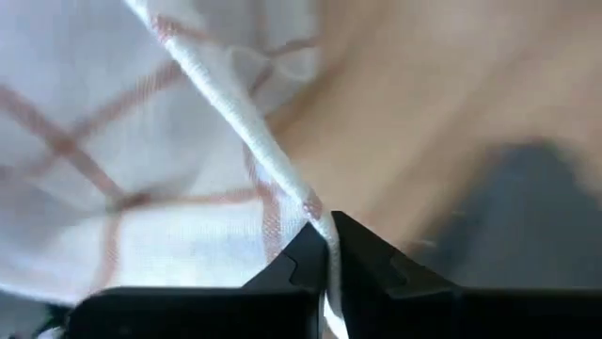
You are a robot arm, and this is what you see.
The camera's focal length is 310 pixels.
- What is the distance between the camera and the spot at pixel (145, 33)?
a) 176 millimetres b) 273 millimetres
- a)
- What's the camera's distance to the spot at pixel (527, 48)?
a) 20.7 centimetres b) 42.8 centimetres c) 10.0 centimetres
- a)
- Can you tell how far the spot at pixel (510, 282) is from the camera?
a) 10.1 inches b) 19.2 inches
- a)
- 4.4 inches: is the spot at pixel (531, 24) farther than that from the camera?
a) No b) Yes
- b)
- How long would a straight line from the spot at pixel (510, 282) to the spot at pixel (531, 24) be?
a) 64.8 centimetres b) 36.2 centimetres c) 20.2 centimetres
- c)
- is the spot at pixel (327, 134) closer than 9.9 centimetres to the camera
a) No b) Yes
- a)
